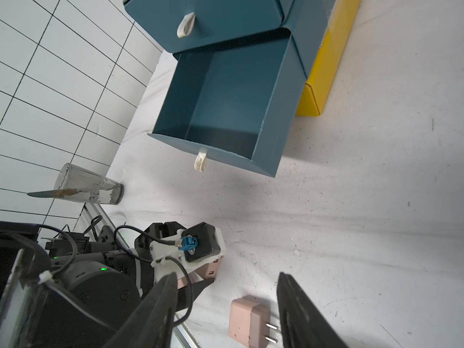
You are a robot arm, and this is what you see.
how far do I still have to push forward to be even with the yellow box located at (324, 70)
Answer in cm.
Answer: Approx. 22.7 centimeters.
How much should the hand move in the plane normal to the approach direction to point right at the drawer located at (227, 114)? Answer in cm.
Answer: 0.2 centimeters to the left, 3.4 centimeters up.
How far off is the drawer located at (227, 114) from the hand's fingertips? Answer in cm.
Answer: Approx. 23.1 centimeters.
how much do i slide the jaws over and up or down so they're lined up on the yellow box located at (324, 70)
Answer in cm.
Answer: 12.7 centimeters to the right, 8.7 centimeters up.
